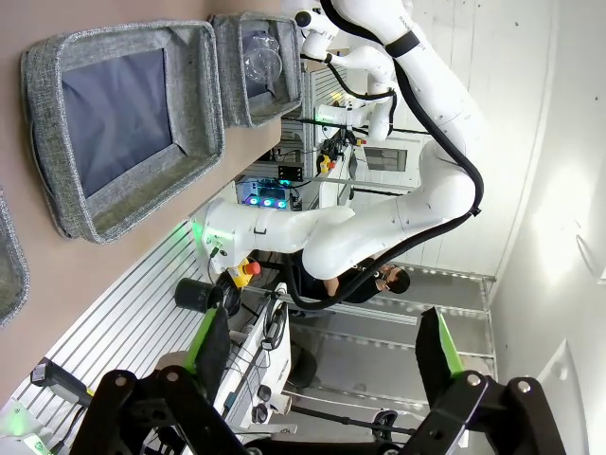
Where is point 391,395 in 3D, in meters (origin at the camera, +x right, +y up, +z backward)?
(0.818, -1.584, -3.000)

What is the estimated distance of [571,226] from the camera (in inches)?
81.20

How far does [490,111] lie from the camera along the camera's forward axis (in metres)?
2.829

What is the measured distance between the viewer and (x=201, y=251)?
898 millimetres

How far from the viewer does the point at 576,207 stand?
6.599 feet

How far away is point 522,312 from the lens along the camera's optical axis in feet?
9.097

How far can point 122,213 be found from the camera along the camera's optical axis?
39.1 cm

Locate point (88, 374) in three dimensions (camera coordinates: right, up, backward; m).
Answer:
(-0.427, -0.279, -0.534)

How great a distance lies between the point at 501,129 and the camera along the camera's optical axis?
2.875 m

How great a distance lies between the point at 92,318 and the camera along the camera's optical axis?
544 millimetres

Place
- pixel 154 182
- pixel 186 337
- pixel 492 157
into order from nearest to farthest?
pixel 154 182, pixel 186 337, pixel 492 157

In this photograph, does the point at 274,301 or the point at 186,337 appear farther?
the point at 274,301

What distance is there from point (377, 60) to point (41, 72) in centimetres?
138.6

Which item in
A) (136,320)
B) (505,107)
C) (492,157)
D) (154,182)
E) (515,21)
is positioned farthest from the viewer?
(492,157)

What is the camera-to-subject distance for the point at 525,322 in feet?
8.742

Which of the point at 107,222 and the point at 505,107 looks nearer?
the point at 107,222

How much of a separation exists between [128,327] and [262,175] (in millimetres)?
1551

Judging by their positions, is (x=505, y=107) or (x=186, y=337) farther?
(x=505, y=107)

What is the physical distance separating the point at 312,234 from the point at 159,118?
471 millimetres

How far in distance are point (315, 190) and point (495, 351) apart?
2.712 metres

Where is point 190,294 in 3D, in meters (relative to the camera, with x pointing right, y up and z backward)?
(-0.291, -0.156, -0.817)

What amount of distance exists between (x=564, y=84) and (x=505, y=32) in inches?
28.33

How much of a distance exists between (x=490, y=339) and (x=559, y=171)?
201.5 centimetres
